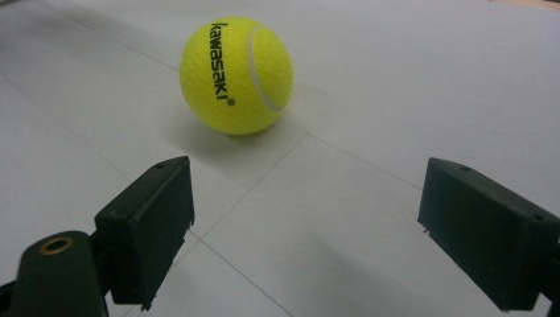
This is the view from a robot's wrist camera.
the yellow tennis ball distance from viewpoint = 14.3 cm
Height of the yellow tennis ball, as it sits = 6.6 cm
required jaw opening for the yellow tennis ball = 6.1 cm
